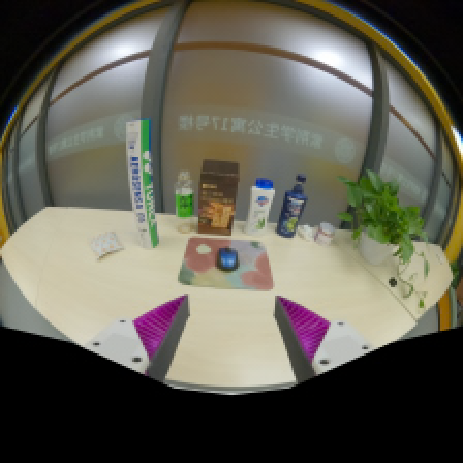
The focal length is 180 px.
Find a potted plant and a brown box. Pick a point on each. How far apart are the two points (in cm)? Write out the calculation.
Potted plant: pixel (379, 215), depth ≈ 48.2 cm
Brown box: pixel (220, 180), depth ≈ 52.2 cm
Difference in the image plane ≈ 57.1 cm
Depth difference = 52.2 − 48.2 = 4.0 cm
Distance = √(difference in the image plane² + depth difference²) = √(57.1² + 4.0²) = 57.2 cm
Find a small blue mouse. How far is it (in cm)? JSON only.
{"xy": [228, 257], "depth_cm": 49.2}
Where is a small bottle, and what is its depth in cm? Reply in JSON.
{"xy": [294, 199], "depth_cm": 58.0}
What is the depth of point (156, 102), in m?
0.499
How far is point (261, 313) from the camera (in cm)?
39.5
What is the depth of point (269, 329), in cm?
36.0
